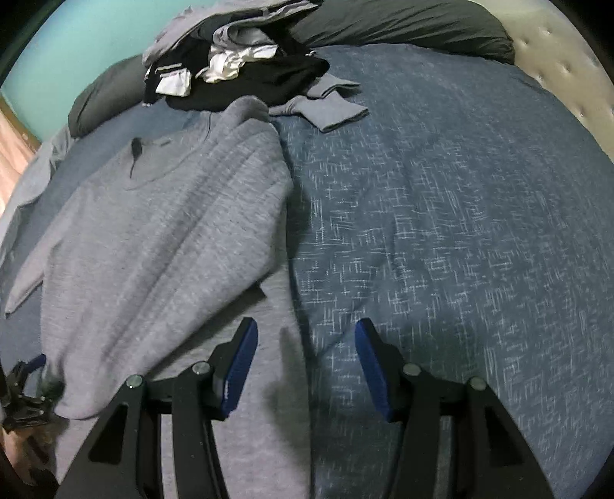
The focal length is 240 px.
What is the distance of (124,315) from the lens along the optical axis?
0.168m

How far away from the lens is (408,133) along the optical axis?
9.17 inches

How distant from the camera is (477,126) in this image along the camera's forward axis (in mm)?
224

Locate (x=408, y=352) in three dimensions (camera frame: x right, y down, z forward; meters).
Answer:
(0.069, 0.059, 0.140)

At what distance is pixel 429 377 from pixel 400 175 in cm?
19.2

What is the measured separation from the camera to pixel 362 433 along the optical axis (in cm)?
12.4

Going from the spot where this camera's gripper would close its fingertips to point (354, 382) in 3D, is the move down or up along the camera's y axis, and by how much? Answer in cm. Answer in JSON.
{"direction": "down", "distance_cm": 4.2}

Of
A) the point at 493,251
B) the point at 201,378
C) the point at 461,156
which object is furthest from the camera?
the point at 461,156

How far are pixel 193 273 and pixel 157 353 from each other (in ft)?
0.243

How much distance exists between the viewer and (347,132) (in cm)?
24.5

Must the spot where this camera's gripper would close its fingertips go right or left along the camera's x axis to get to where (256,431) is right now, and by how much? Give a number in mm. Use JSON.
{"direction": "left", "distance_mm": 33}

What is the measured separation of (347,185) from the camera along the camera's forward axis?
21.2 centimetres

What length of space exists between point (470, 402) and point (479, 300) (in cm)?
11.7

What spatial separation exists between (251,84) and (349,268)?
399 mm

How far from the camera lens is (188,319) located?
16.2cm

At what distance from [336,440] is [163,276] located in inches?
7.44

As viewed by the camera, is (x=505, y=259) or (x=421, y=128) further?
(x=421, y=128)

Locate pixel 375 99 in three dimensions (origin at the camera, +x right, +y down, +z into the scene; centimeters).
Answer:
(10.3, -24.6, 27.9)

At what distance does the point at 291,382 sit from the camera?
13.2 cm

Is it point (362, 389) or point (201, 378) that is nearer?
point (201, 378)

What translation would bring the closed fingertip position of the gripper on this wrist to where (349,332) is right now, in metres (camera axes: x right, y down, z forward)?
(0.030, 0.011, 0.030)

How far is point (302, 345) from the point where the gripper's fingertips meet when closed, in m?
0.034

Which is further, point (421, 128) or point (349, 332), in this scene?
point (421, 128)

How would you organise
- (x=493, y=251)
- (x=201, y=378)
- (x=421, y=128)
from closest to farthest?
(x=201, y=378), (x=493, y=251), (x=421, y=128)

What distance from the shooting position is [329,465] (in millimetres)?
115

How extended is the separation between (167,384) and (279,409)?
8.3 centimetres

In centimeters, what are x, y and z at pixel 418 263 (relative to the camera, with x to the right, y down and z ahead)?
(8.5, -0.1, 16.5)
